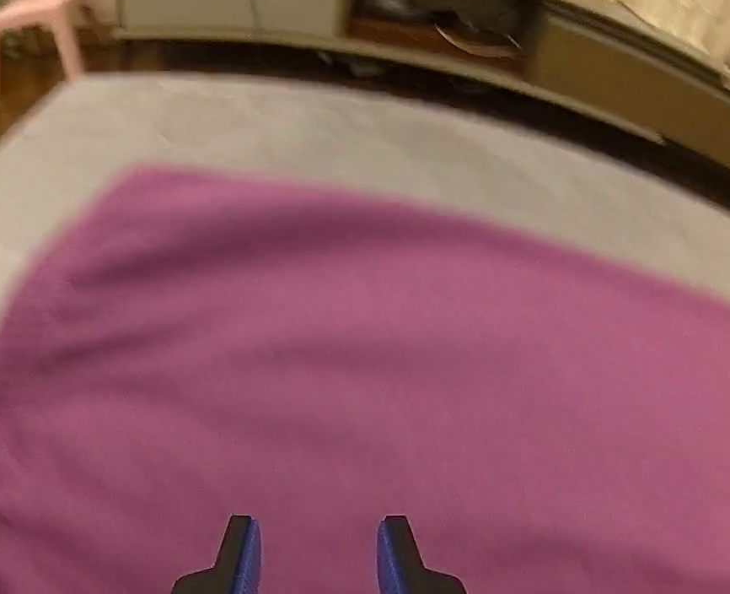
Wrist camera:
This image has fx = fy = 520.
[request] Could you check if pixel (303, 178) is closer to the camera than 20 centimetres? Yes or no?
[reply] No
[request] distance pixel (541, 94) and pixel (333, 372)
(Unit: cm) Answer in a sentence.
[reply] The direct distance between pixel (541, 94) and pixel (333, 372) works out to 138.8 centimetres.
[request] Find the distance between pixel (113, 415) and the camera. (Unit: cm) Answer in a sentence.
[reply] From where the picture was taken, pixel (113, 415) is about 19.9 centimetres away.
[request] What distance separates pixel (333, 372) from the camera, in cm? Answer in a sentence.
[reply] Pixel (333, 372) has a depth from the camera of 22.9 centimetres.
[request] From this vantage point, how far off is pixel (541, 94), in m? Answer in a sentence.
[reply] Pixel (541, 94) lies at roughly 1.353 metres from the camera.
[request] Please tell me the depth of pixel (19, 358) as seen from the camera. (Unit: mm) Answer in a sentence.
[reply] From the viewpoint of this photo, pixel (19, 358) is 211 millimetres away.
